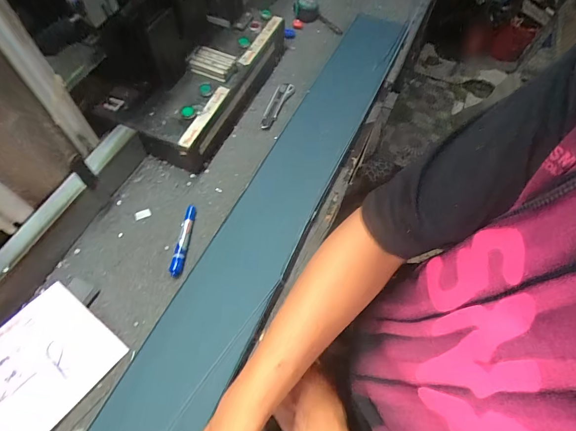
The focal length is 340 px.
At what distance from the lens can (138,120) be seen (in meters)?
0.617

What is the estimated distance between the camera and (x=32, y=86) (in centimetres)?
44.4

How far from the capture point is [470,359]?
0.267 metres

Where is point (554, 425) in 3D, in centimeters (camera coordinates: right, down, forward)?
(14.6, 11.5, 18.4)

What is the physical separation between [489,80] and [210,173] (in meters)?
2.233

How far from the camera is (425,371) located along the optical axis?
0.978 feet

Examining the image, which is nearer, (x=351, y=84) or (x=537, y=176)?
(x=537, y=176)

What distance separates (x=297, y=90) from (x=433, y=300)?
607 mm

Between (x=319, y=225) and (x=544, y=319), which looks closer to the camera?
(x=544, y=319)

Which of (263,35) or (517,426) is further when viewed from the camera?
(263,35)

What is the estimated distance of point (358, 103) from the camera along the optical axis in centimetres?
123.8

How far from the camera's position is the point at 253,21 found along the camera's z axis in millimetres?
713

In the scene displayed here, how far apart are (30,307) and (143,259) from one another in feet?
0.558

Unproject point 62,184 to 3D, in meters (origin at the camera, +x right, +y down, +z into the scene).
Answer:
(-0.348, -0.049, 0.520)

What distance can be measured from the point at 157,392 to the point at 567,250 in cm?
50.5

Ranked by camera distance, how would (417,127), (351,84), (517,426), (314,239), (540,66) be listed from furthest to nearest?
1. (417,127)
2. (540,66)
3. (351,84)
4. (314,239)
5. (517,426)

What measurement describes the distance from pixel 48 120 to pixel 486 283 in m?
0.582

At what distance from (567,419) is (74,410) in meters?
0.566

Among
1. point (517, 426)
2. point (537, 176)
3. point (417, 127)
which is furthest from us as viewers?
point (417, 127)

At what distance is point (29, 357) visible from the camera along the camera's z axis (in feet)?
1.587

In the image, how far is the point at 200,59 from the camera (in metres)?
0.643

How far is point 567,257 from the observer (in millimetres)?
207

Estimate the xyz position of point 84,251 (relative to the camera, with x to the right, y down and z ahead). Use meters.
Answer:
(-0.350, 0.062, 0.576)
